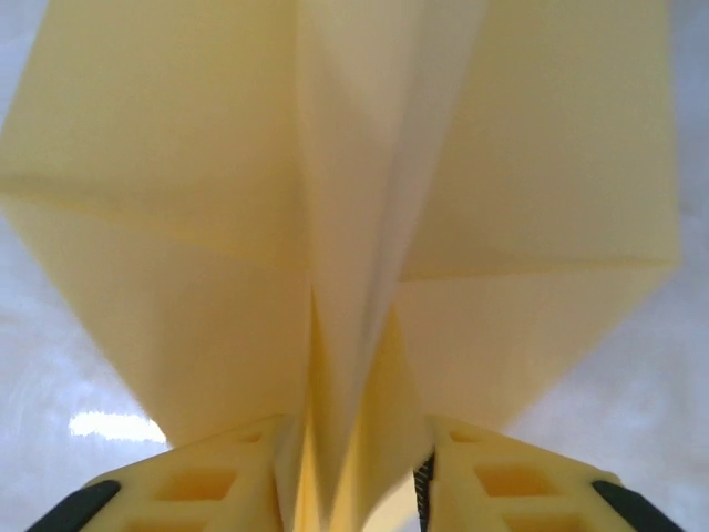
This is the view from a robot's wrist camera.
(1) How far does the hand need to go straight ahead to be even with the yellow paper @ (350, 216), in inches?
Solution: 0.8
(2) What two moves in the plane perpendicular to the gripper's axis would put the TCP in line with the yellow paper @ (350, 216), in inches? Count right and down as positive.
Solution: [-0.1, -1.7]
